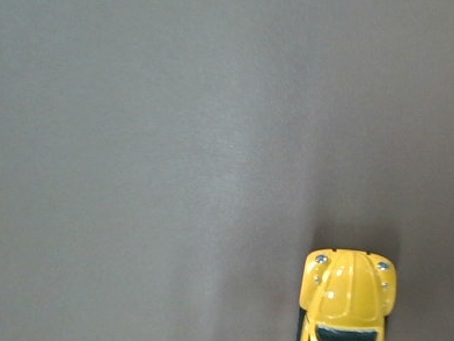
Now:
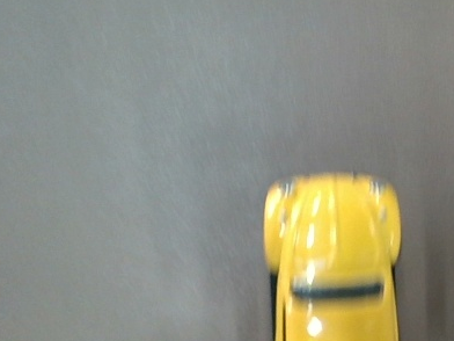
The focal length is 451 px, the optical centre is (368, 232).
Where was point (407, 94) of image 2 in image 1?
out of view
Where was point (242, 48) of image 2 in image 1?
out of view
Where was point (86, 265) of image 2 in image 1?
out of view
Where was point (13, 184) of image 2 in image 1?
out of view
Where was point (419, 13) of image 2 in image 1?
out of view
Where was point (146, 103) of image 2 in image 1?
out of view
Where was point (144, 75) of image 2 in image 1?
out of view
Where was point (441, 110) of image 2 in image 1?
out of view
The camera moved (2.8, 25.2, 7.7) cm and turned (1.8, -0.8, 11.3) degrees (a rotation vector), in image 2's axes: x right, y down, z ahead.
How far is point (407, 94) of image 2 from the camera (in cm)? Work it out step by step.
Same point in image 1: out of view, so can't triangulate
Estimated depth ≈ 17.0 cm
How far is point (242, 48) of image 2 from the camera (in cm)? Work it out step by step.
Same point in image 1: out of view, so can't triangulate
Estimated depth ≈ 16.2 cm
